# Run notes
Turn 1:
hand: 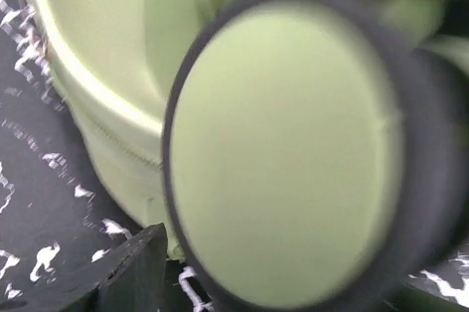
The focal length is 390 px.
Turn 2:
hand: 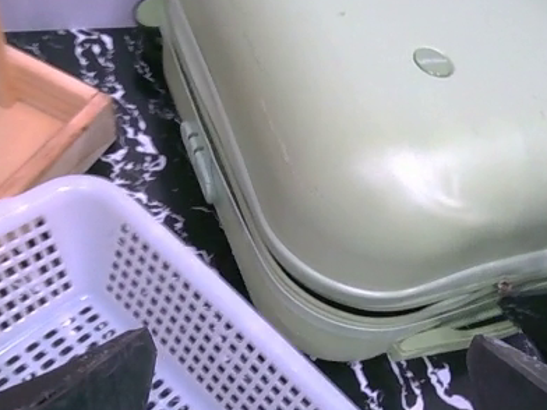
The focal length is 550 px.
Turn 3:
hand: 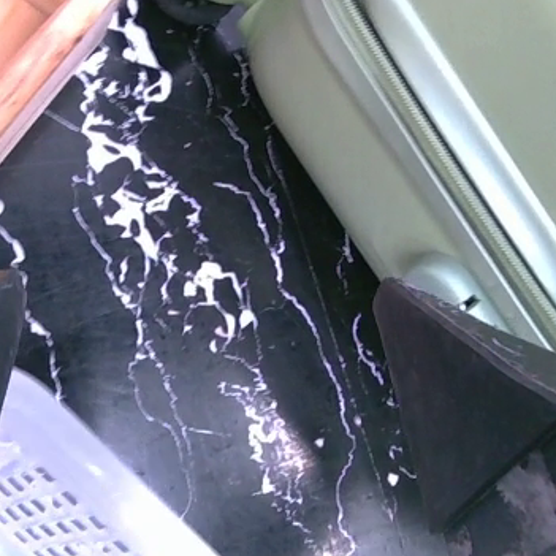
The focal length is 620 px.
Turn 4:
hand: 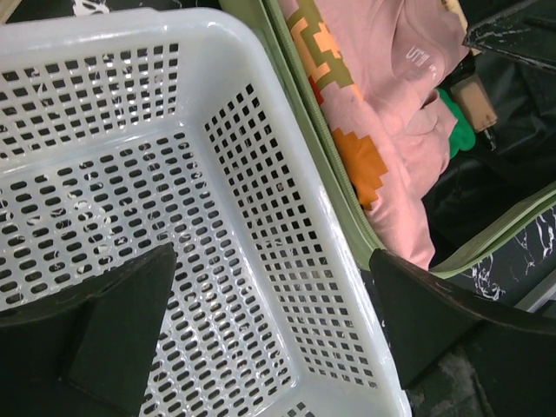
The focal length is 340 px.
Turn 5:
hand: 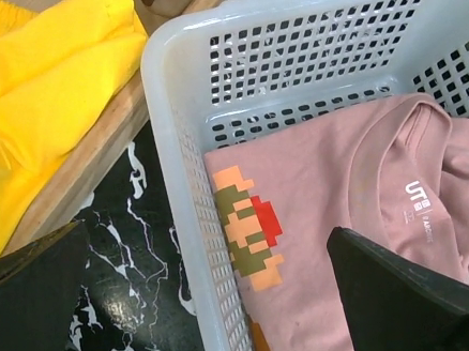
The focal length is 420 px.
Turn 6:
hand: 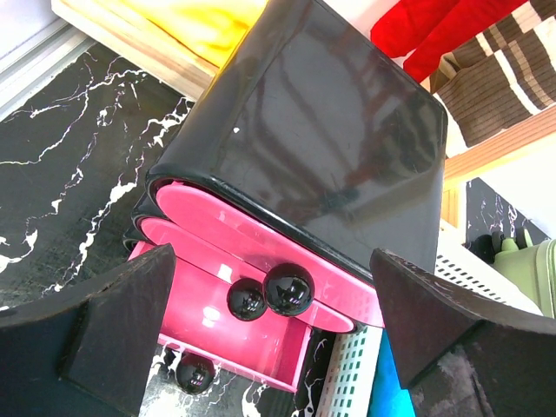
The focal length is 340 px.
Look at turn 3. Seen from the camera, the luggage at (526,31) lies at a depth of 21.0 cm.
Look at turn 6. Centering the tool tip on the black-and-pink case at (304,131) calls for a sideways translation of 1.6 cm to the right.
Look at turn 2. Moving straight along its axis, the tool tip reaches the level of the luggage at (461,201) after 16.1 cm.
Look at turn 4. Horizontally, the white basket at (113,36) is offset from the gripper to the left.
